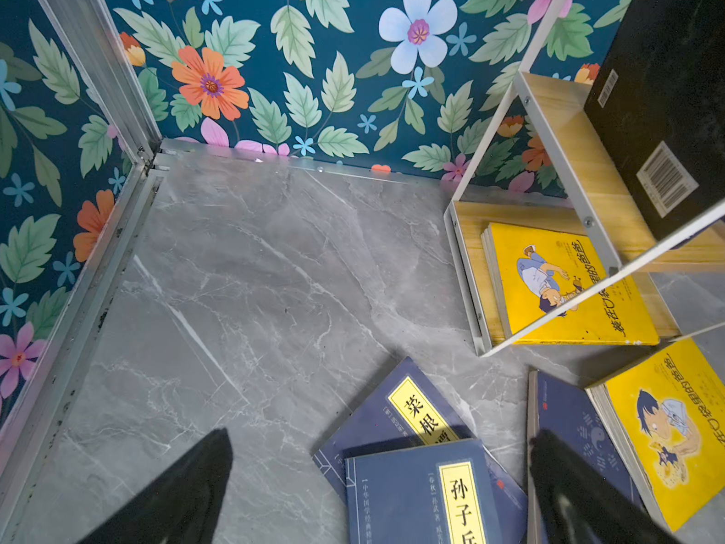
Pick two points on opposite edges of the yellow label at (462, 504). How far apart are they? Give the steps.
Actual size ≈ 3.0 cm
Edge pixels: (445, 507), (478, 502)
Apparent size = √((478 − 445)² + (507 − 502)²) = 33 px
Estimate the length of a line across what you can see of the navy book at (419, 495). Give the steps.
Actual size ≈ 12.9 cm
Edge pixels: (347, 502), (490, 490)
Apparent size = √((490 − 347)² + (502 − 490)²) = 144 px
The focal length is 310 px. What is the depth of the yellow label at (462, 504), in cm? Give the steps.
Distance = focal length × actual size / apparent size = 310 × 3.0 / 33 = 28.2 cm
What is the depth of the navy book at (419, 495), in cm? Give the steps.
Distance = focal length × actual size / apparent size = 310 × 12.9 / 144 = 27.8 cm
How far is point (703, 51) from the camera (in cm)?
17.4
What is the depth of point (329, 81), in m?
0.397
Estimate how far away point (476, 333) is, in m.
0.386
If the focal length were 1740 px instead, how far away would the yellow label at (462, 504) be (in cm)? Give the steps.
Distance = focal length × actual size / apparent size = 1740 × 3.0 / 33 = 158.2 cm
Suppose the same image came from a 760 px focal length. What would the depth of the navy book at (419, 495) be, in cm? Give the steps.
Distance = focal length × actual size / apparent size = 760 × 12.9 / 144 = 68.1 cm
